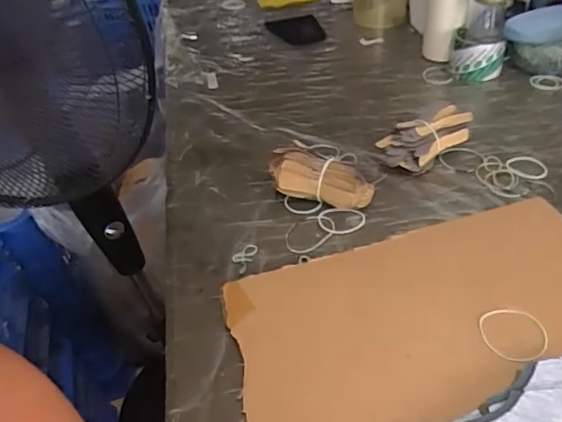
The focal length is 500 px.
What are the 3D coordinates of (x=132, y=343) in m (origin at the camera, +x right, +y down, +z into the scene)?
(-0.311, 0.281, 1.089)

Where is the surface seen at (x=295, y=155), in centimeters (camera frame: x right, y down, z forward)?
(1.8, -6.3, 58.0)

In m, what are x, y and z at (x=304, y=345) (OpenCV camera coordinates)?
(0.021, 0.118, 0.436)

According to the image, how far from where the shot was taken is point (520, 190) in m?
0.572

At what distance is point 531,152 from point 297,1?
694 millimetres

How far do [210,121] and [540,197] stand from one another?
45.7 cm

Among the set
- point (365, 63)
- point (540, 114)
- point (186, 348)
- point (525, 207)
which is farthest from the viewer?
point (365, 63)

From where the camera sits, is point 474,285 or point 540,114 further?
point 540,114

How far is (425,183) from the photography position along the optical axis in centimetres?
59.7

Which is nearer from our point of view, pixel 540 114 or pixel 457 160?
pixel 457 160

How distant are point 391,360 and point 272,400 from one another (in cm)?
10.6

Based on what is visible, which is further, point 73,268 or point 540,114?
point 73,268

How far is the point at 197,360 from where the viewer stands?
0.441 meters

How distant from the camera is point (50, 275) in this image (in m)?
1.067

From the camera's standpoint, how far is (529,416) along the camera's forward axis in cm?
34.4

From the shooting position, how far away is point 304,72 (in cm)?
86.1

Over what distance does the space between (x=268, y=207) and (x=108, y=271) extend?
0.611m

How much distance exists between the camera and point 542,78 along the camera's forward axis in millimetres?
758

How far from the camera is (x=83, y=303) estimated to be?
108.4cm

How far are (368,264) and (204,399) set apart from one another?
195 millimetres

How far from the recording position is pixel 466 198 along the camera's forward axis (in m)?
0.571

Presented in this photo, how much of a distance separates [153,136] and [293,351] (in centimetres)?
120.1

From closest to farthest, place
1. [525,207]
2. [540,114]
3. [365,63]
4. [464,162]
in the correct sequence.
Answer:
[525,207], [464,162], [540,114], [365,63]
